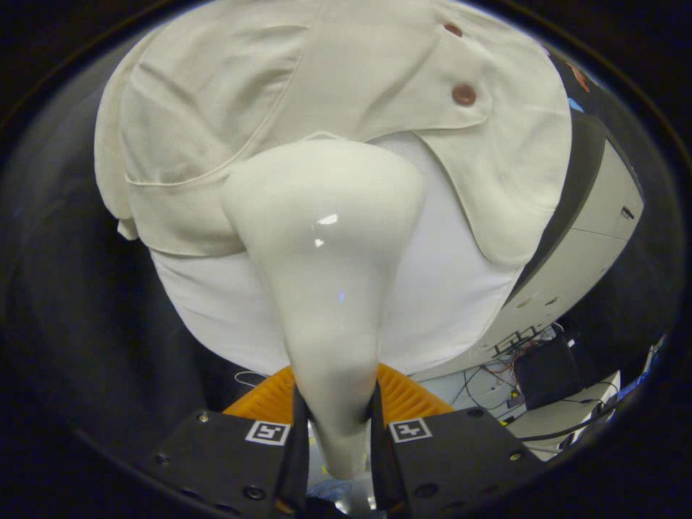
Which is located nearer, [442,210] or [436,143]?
[436,143]

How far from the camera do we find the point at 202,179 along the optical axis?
103 mm

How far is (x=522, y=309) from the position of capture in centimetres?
31.2

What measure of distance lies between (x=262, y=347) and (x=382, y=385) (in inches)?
5.62

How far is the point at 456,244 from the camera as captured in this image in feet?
0.51

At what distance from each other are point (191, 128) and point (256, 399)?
16.3 cm

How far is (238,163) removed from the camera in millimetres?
104

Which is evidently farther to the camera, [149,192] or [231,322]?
[231,322]

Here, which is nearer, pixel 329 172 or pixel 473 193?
pixel 329 172

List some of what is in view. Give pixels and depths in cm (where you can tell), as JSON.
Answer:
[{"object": "dark box", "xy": [545, 367]}, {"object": "white shirt", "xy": [444, 288], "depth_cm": 17.7}, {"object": "hanging cream jacket", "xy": [278, 93]}, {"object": "glossy white garment steamer", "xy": [325, 288]}]

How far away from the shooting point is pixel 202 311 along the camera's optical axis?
0.17m

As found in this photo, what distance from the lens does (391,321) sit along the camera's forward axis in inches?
7.55

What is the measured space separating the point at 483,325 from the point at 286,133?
256mm

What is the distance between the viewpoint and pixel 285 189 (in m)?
0.10

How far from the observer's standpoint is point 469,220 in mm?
146

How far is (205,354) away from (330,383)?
18.58 inches

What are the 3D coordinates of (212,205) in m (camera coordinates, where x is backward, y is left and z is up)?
(-0.112, 0.073, 0.035)

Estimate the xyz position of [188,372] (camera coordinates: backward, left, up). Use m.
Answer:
(-0.359, 0.332, -0.269)
